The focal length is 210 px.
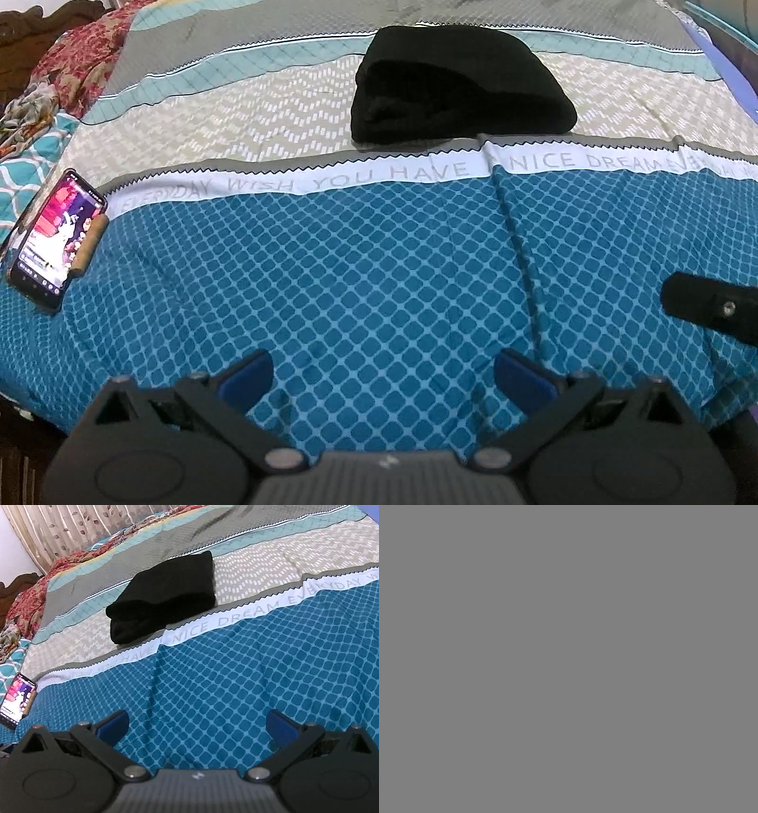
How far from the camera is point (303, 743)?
0.225ft

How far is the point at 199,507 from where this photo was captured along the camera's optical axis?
735mm

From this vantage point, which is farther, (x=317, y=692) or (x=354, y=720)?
(x=317, y=692)

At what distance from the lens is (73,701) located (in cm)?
35.2

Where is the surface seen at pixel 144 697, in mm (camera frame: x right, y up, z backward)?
(-58, -50, -267)

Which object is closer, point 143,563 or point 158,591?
point 158,591

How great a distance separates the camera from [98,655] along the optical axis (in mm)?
434

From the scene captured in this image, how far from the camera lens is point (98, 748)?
6.8 centimetres

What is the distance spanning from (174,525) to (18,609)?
1.04m

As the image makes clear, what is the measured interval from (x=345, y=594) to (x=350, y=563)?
105 mm

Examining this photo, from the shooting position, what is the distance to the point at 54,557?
1301mm

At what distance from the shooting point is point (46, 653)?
652mm

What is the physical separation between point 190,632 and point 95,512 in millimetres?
1338

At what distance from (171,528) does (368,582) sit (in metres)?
0.71

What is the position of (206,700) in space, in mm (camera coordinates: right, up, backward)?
(17, -44, -218)

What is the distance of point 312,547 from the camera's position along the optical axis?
13.71 inches

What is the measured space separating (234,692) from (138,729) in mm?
119

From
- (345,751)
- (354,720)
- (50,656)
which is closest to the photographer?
(345,751)

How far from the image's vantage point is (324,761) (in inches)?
2.07

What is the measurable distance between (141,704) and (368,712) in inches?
9.97

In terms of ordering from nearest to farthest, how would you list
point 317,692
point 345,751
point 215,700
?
point 345,751 → point 317,692 → point 215,700

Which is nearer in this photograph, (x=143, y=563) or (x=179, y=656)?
(x=179, y=656)

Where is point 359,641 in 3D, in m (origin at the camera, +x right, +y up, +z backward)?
(0.172, 0.019, -0.164)
